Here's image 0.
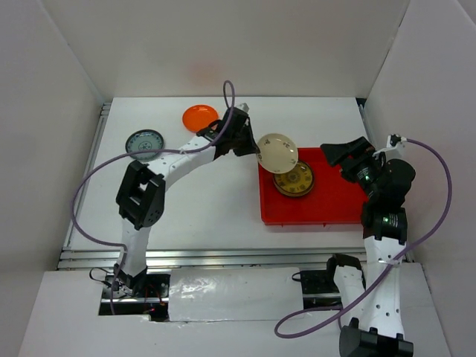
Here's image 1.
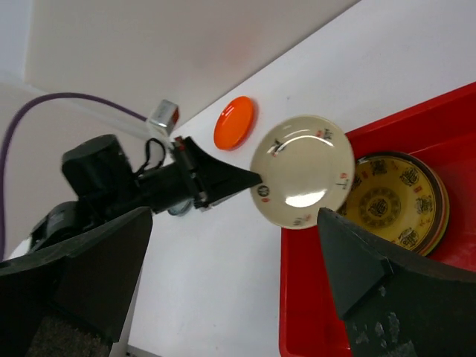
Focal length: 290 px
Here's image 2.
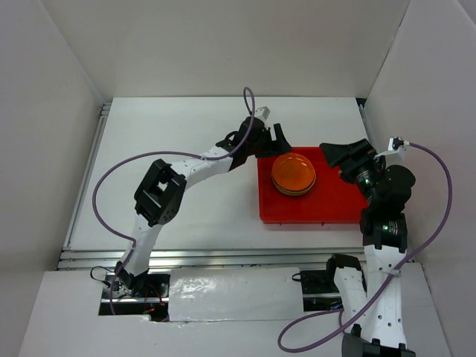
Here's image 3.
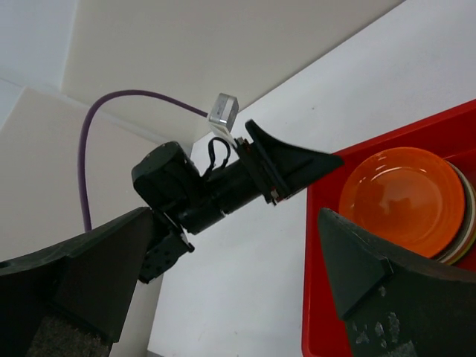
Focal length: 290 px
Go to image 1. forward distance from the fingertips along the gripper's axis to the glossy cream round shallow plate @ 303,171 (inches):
7
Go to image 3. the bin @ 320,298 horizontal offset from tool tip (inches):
4 right
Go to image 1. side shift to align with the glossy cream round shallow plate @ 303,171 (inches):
3 right
